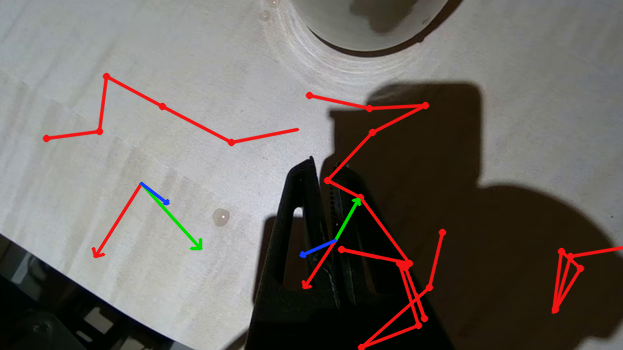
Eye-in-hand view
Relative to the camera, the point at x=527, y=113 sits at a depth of 16.2 cm.
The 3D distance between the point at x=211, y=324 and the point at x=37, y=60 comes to 15.8 cm.
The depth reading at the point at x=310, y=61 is 17.1 cm.
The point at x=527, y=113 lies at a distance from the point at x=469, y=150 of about 2.7 cm.
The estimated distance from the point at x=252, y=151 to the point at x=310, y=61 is 4.8 cm.
